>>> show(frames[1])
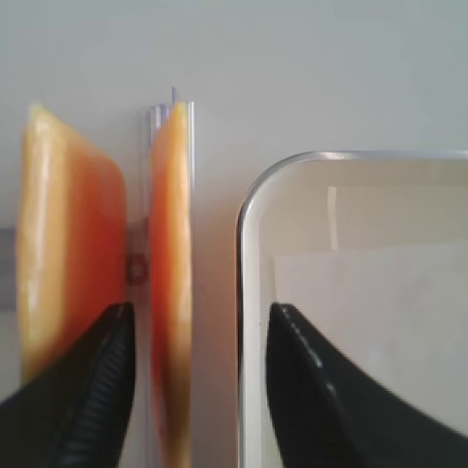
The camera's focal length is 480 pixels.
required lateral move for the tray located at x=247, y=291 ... right
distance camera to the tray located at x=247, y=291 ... 19cm
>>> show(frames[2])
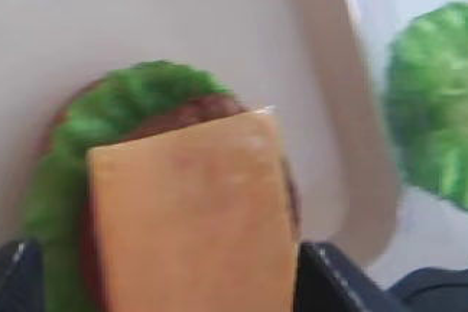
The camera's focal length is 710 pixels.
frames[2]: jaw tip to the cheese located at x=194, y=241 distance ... 10cm
